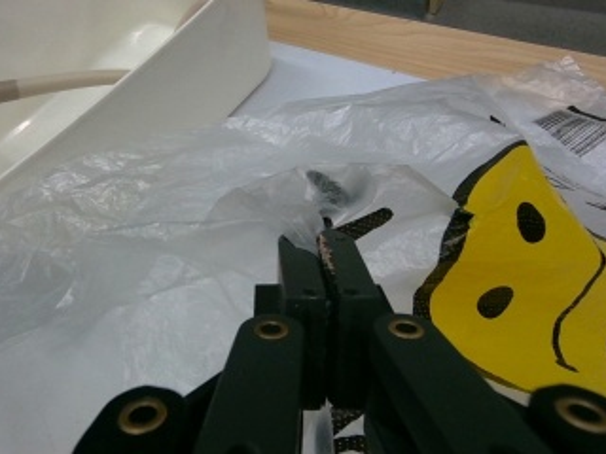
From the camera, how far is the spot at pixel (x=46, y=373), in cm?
23.0 centimeters

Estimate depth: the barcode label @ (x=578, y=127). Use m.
0.257 meters

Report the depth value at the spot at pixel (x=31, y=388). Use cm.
22.6 centimeters

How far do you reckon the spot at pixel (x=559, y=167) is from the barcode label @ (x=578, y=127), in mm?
33 millimeters

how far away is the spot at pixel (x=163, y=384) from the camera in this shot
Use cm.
21.7 centimeters

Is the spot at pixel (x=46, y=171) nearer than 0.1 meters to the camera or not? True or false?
false

